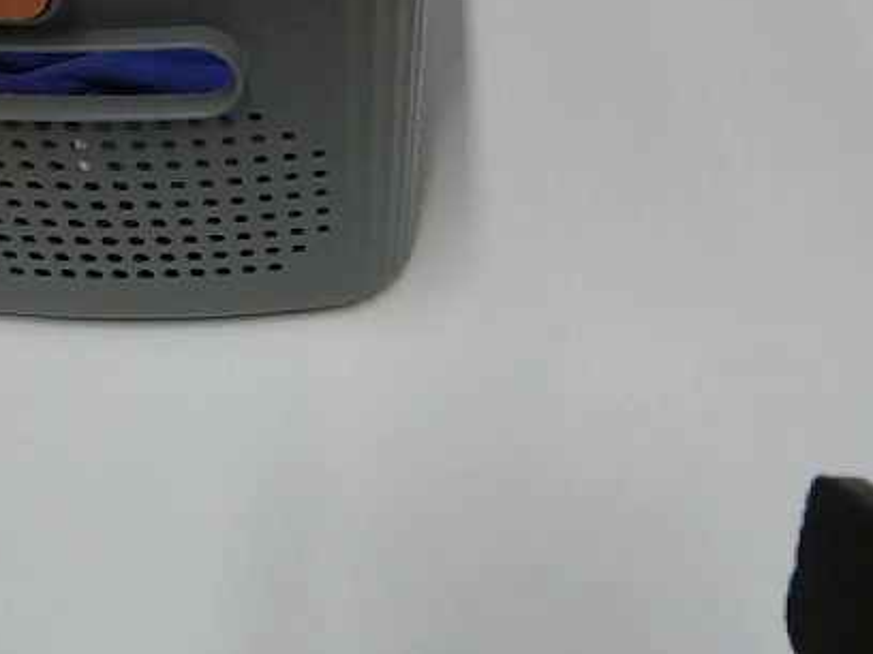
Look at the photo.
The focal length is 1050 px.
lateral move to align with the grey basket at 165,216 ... left by 7.3 cm
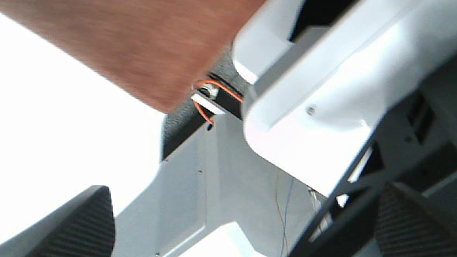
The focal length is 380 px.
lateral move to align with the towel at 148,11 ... left by 4.2 cm
